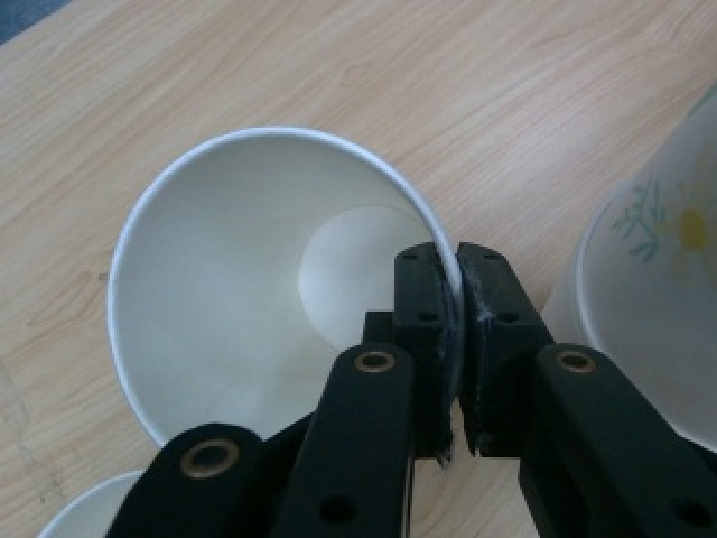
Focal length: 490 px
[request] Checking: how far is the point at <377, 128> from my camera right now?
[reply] approx. 25 centimeters
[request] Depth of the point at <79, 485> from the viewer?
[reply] approx. 21 centimeters
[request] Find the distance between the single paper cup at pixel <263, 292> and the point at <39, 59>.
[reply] approx. 27 centimeters
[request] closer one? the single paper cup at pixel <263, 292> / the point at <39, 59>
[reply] the single paper cup at pixel <263, 292>
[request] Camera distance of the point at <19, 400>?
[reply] approx. 23 centimeters
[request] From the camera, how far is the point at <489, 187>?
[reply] approx. 22 centimeters
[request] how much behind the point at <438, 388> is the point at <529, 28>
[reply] approx. 18 centimeters
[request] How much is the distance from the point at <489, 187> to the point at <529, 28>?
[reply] approx. 10 centimeters
